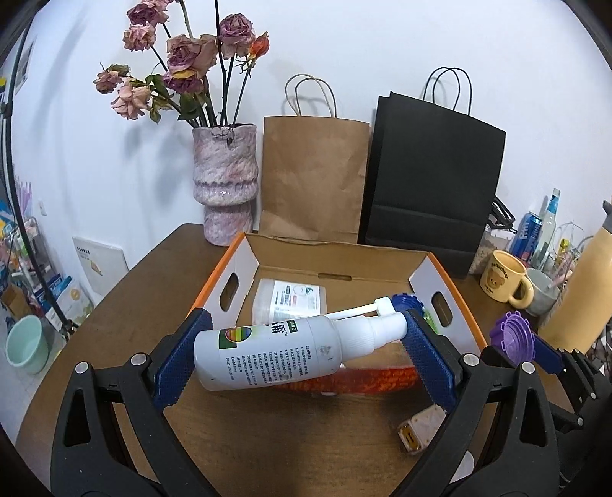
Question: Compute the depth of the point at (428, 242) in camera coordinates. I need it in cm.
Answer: 40.4

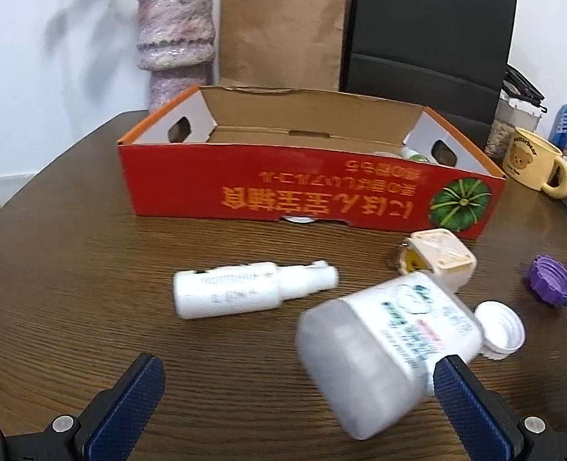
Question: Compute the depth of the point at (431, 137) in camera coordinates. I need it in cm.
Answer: 36.8

